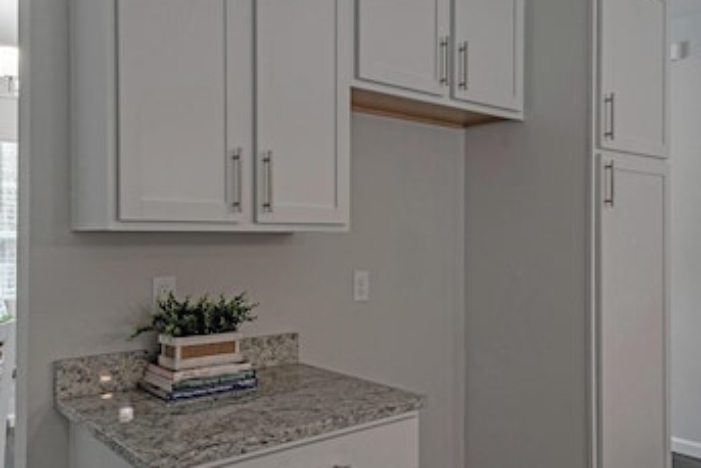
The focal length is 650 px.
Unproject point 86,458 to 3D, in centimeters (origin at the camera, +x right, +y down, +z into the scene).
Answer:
(-70, 59, 167)

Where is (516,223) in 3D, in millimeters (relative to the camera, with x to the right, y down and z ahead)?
(700, -39, 2750)

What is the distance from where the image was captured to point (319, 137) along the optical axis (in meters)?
2.00

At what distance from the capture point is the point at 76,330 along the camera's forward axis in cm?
180

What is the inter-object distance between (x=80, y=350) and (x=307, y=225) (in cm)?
74

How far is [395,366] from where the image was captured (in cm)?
267

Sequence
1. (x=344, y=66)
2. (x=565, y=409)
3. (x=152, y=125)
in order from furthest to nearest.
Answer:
(x=565, y=409) → (x=344, y=66) → (x=152, y=125)

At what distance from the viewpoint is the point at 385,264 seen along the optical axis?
265 cm

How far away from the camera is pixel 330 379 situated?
2.06 meters

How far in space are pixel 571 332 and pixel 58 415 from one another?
1851mm

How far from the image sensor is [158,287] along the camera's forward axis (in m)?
1.95

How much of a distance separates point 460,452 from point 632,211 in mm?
1283

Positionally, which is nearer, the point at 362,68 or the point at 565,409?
the point at 362,68

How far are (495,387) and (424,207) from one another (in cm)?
85

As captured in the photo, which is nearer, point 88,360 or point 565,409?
point 88,360

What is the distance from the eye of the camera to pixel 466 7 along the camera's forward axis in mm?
2472

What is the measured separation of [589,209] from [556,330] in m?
0.50

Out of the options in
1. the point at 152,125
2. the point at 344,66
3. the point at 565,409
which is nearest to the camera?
the point at 152,125

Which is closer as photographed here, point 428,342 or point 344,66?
point 344,66

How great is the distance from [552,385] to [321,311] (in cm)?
99

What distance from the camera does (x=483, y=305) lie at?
2872 mm

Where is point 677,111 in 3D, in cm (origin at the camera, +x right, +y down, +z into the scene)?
(201, -75, 403)

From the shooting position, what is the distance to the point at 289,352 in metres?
2.27
